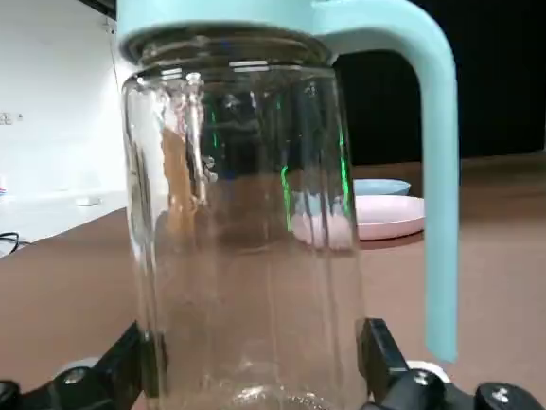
Q1. Which lies at a shorter distance from the camera: the point at [413, 165] or the point at [335, 210]?
A1. the point at [335, 210]

Q2. Range to the point at [429, 281]? Use cm. Round it.
A2. about 11 cm

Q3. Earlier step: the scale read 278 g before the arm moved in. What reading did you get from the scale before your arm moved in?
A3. The scale read 278 g.

Q4. Work out how far the point at [81, 307] is from the camera's viewpoint. Use cm. Round it.
A4. about 32 cm

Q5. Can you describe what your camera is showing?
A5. A clear pitcher with a light-blue lid and handle stands between black gripper fingers, with a pink dish and a blue dish behind it on a brown surface.

Q6. Depth estimate for the light-blue lid located at [223, 6], please. Use cm. Round it.
A6. about 9 cm

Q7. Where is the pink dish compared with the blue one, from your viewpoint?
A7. The pink dish is in front of the blue one.

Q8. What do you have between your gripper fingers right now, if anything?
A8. A clear pitcher

